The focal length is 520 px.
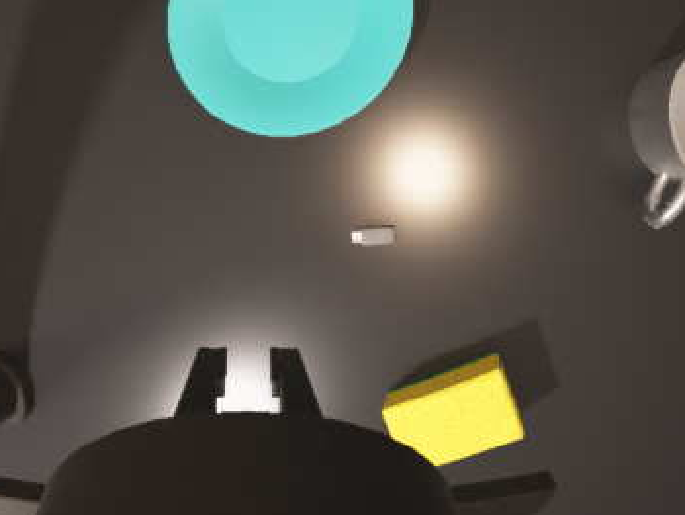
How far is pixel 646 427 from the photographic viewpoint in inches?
14.70

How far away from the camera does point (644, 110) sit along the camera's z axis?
0.30 metres

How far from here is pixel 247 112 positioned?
0.37 m

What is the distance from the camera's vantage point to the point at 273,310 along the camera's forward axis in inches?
16.38

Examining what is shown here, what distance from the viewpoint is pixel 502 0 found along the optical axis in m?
0.33

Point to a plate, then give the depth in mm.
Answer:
[290, 14], 360 mm

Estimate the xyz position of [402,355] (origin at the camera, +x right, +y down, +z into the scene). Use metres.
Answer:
(0.047, 0.076, 0.402)

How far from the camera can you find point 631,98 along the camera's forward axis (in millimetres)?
329

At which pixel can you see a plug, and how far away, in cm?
(374, 235), 37.9 cm

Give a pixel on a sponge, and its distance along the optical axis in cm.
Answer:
[455, 410], 36.3 cm

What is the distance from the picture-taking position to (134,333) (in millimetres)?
450

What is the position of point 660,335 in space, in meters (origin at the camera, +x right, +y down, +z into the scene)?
(0.251, 0.062, 0.358)

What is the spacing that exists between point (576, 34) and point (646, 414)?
0.30 meters

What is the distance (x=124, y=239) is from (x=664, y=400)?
1.578 feet

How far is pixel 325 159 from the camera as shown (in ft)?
1.26
